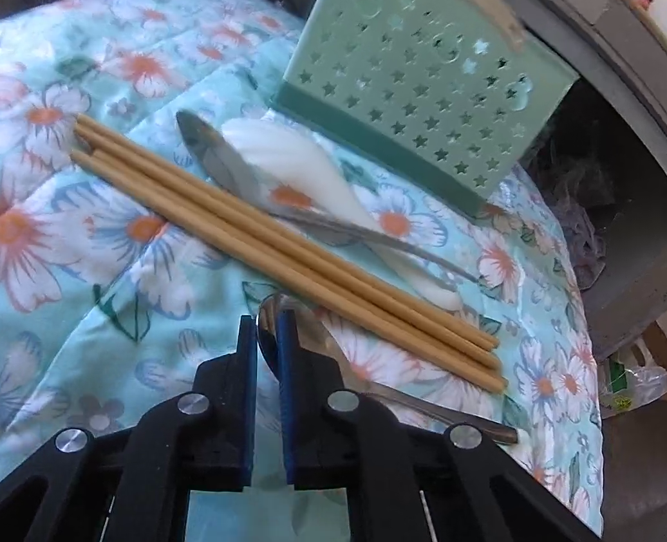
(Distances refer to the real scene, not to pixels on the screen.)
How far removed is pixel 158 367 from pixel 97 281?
3.7cm

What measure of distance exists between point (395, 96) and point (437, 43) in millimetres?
49

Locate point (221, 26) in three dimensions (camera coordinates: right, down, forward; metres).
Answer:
(-0.096, -0.226, 0.305)

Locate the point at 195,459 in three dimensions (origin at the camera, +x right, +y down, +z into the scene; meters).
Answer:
(-0.025, 0.037, 0.066)

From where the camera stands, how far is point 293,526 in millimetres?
107

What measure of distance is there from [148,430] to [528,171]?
841mm

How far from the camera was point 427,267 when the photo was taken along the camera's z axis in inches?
8.72

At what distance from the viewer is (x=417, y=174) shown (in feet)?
0.930

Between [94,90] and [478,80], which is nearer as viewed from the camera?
[94,90]

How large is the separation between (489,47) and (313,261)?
19.2 centimetres

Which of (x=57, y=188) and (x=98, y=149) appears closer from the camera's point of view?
(x=57, y=188)

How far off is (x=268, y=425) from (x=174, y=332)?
1.77 inches

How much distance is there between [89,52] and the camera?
184 millimetres

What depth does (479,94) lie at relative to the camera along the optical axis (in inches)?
9.59

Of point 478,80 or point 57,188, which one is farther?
point 478,80

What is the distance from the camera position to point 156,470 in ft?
0.189

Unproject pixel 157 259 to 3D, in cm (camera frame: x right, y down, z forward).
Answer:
(-6.6, -0.3, 13.9)

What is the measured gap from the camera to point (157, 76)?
212 millimetres

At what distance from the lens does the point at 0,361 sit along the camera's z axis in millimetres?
83

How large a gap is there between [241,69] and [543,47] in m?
0.228

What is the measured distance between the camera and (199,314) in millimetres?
138

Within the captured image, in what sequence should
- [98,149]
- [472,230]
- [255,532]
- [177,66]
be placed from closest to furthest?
1. [255,532]
2. [98,149]
3. [177,66]
4. [472,230]

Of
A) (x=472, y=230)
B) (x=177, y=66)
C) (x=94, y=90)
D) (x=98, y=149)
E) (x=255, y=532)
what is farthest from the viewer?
(x=472, y=230)
